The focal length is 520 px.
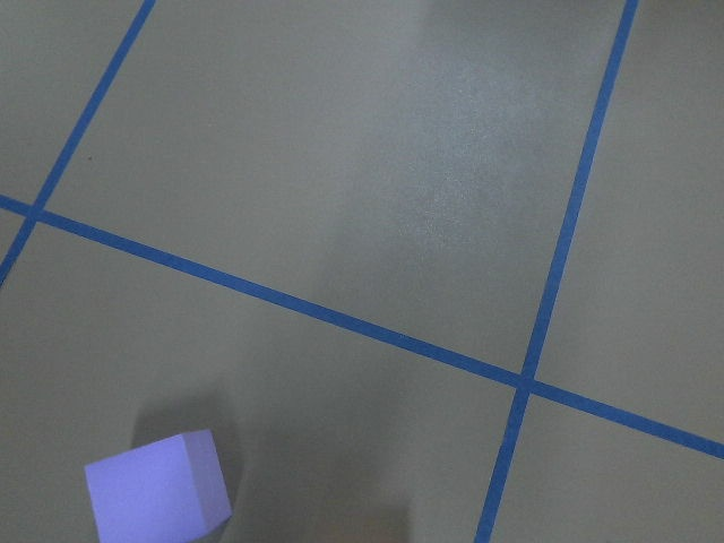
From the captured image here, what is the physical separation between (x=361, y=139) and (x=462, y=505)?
0.940 ft

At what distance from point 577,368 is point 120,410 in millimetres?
335

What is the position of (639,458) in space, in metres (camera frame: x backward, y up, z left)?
(-0.368, -0.134, -0.196)

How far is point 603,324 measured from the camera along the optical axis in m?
0.390

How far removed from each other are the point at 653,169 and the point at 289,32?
325 millimetres

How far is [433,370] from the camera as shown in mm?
383

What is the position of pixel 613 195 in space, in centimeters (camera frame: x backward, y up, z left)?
(-41.5, 5.9, -20.0)

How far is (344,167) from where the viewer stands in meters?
0.422

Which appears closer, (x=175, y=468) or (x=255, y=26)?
(x=175, y=468)

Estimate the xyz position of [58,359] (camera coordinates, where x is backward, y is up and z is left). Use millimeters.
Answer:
(-387, -67, 226)

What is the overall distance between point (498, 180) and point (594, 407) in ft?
0.610

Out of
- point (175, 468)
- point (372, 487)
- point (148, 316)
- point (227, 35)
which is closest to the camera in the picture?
point (175, 468)

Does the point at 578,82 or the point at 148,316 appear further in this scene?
the point at 578,82

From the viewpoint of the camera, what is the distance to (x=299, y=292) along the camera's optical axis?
398 millimetres

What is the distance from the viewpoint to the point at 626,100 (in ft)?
1.428

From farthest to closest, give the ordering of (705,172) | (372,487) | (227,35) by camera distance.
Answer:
(227,35) > (705,172) > (372,487)

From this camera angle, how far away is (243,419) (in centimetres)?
37.6

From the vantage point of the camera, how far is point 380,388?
0.380m

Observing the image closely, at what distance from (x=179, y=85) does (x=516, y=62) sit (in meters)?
0.287

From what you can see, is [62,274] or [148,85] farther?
[148,85]

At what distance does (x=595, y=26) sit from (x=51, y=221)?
19.02 inches

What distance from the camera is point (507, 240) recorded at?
0.407 meters

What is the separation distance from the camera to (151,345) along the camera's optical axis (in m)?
0.389
